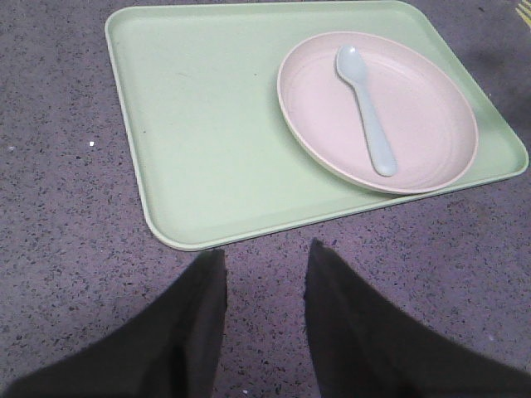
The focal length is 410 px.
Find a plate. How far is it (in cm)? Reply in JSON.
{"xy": [425, 114], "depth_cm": 42.7}
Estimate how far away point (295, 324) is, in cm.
29.3
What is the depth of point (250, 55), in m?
0.430
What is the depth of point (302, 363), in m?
0.280
